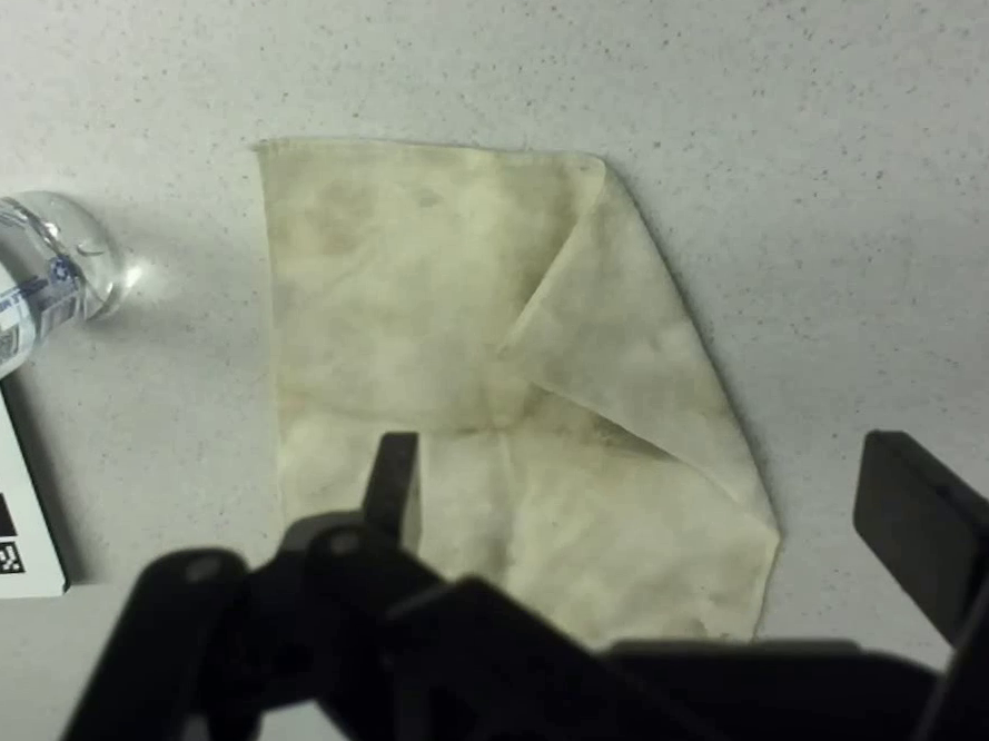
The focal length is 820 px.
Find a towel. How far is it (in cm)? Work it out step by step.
Pixel: (474, 365)
Endpoints: (274, 399), (721, 380)
Size in the image = √((721 − 274)² + (399 − 380)²) = 447 px
Real size ≈ 24.1 cm
Distance from the camera = focal length × real size / size in the image = 820 × 24.1 / 447 = 44.2 cm
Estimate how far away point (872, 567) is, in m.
0.457
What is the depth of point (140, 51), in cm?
38.6
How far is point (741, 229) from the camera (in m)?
0.390
